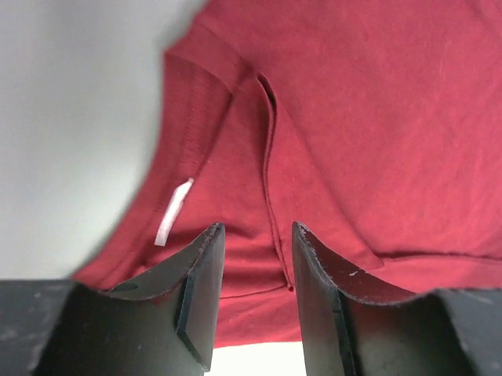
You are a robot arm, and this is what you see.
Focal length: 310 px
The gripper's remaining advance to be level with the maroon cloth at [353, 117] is 97 millimeters.
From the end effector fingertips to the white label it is 73 millimeters.
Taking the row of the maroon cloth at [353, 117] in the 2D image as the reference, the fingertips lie below it.
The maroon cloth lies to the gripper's right.
